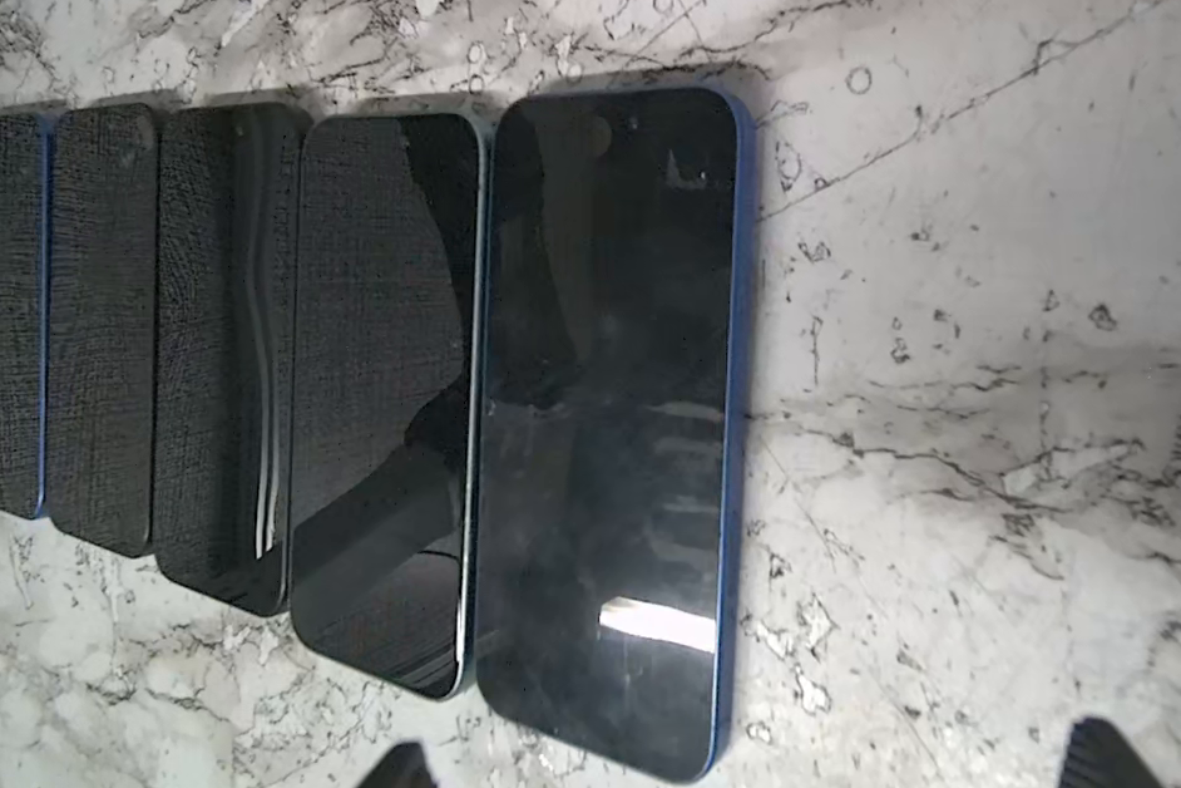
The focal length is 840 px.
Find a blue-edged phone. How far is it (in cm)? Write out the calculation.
Pixel: (619, 175)
Edge pixels: (597, 752), (627, 90)
Apparent size = √((627 - 597)² + (752 - 90)²) = 663 px
Real size ≈ 14.6 cm
Distance from the camera = focal length × real size / apparent size = 840 × 14.6 / 663 = 18.5 cm
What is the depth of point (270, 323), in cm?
25.7
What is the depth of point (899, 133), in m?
0.17
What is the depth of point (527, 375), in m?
0.21
